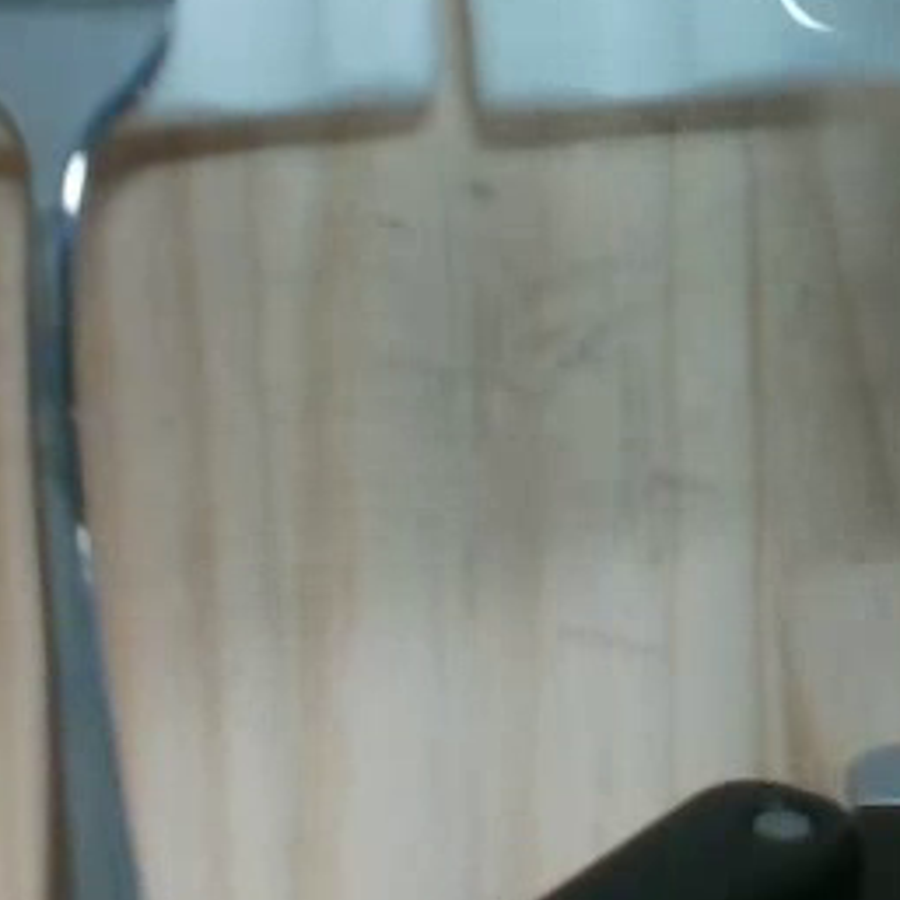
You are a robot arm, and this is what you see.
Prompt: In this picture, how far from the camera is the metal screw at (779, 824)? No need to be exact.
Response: ~5in

